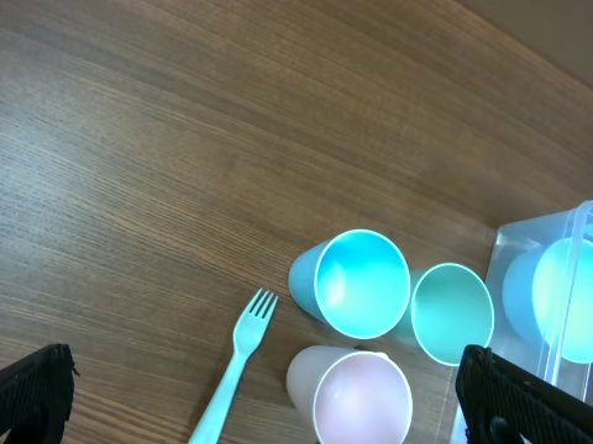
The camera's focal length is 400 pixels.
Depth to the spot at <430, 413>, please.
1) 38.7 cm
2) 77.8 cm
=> 1
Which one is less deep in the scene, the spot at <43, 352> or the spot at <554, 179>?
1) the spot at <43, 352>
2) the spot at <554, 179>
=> 1
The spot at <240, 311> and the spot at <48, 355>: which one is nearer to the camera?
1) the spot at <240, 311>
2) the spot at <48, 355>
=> 2
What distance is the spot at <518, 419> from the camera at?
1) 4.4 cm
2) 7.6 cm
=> 2
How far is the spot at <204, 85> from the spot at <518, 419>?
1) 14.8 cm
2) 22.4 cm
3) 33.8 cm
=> 3
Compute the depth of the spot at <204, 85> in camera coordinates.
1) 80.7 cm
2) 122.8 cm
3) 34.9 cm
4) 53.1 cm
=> 3
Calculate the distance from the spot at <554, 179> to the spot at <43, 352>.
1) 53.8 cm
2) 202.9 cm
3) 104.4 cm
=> 1
